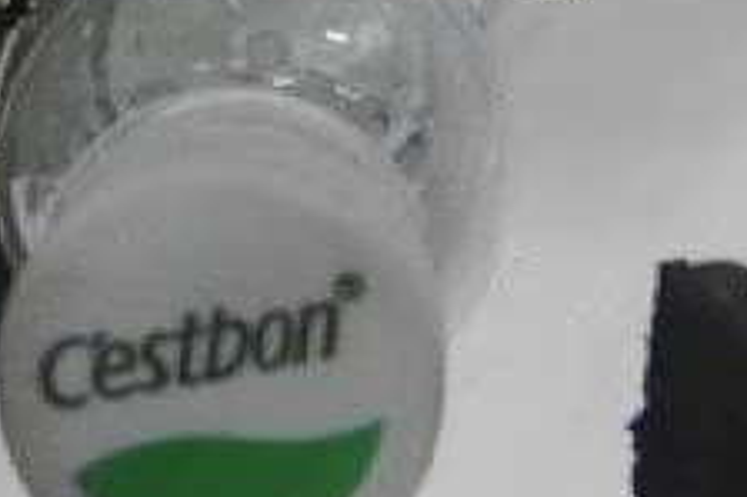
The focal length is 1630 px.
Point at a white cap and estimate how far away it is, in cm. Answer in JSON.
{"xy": [225, 318], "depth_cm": 10.9}
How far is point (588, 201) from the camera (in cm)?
28.8
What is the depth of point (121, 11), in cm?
17.5
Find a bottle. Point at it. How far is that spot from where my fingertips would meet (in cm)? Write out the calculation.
Where the fingertips would meet: at (266, 393), depth ≈ 12.1 cm
Bottle: at (248, 101), depth ≈ 12.6 cm
Forward = object depth − fingertip depth = 12.6 − 12.1 = 0.5 cm
Right of the fingertips ≈ -0.1 cm
Down from the fingertips ≈ -2.1 cm
Total distance = √(forward² + right² + down²) = √(0.5² + (-0.1)² + (-2.1)²) = 2.2 cm
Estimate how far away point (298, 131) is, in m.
0.121
